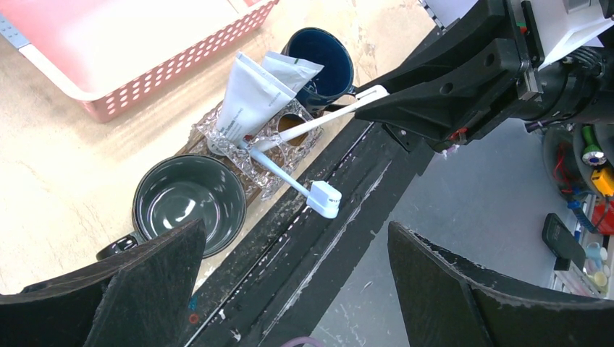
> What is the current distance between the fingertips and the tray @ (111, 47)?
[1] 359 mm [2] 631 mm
1
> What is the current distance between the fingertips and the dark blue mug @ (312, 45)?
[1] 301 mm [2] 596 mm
1
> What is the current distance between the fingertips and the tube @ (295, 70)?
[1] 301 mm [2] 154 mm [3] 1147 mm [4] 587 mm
2
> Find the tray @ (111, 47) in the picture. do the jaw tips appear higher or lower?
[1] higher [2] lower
2
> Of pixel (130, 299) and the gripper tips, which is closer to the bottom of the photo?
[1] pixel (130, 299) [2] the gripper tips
1
